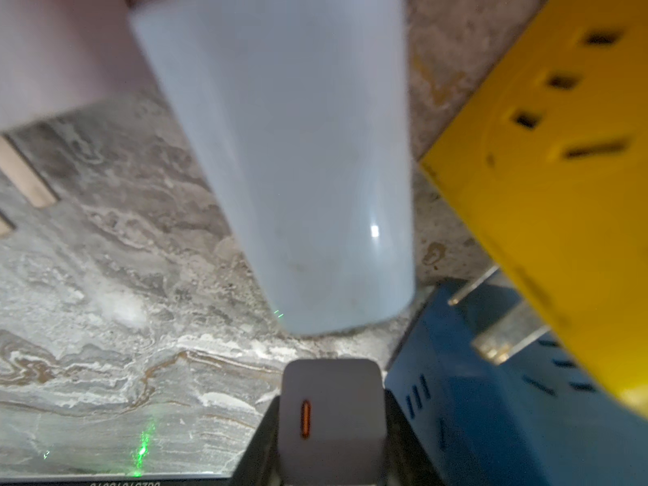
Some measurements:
Prompt: What is the depth value of the spot at pixel <242, 411>? [centimeters]
Response: About 14.1 cm.

Prompt: What is the depth value of the small grey plug at <330, 404>? [centimeters]
Response: About 6.8 cm.

Prompt: What is the depth value of the spot at pixel <61, 220>? [centimeters]
Response: About 8.0 cm.

Prompt: What is the depth value of the spot at pixel <82, 114>? [centimeters]
Response: About 6.5 cm.

Prompt: What is the depth value of the spot at pixel <501, 461>? [centimeters]
Response: About 5.9 cm.

